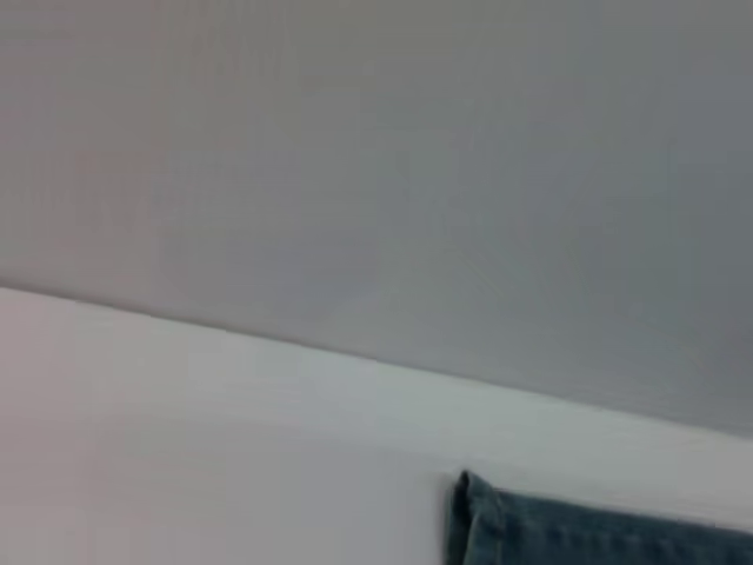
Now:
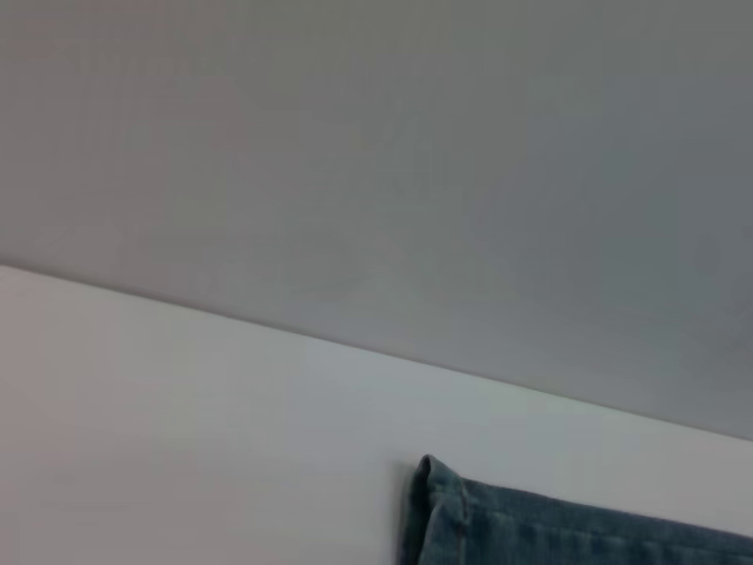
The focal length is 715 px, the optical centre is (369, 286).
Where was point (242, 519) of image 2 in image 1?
[307, 525]
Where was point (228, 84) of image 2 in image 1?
[282, 177]
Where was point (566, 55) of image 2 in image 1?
[554, 145]
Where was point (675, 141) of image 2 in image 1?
[651, 204]
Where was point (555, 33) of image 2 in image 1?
[544, 130]
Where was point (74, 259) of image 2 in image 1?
[159, 313]
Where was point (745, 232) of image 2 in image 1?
[719, 271]
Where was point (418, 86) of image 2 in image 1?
[434, 172]
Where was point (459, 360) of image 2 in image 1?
[480, 381]
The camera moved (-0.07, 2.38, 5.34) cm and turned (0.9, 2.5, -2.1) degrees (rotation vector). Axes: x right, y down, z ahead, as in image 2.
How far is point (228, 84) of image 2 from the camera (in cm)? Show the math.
In image 1: (282, 177)
Lens distortion: small
With the camera's turn undone = (282, 177) rotated by (-0.9, -2.5, 2.1) degrees = (254, 184)
Shift in y = 184 − 84 = 100 px
Pixels from centre = 184 − 286 = -102 px
Depth = (focal length × move down − pixels from centre × move ahead) ÷ shift = (715 × 2.38 − (-102) × 5.34) ÷ 100 = (1701.7 − (-544.68)) ÷ 100 = 2246.38 ÷ 100 = 22.5 cm
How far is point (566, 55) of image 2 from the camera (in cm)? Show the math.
In image 1: (554, 145)
Lens distortion: small
With the camera's turn undone = (554, 145) rotated by (-0.9, -2.5, 2.1) degrees = (525, 164)
Shift in y = 164 − 55 = 109 px
Pixels from centre = 164 − 286 = -122 px
Depth = (focal length × move down − pixels from centre × move ahead) ÷ shift = (715 × 2.38 − (-122) × 5.34) ÷ 109 = (1701.7 − (-651.48)) ÷ 109 = 2353.18 ÷ 109 = 21.6 cm
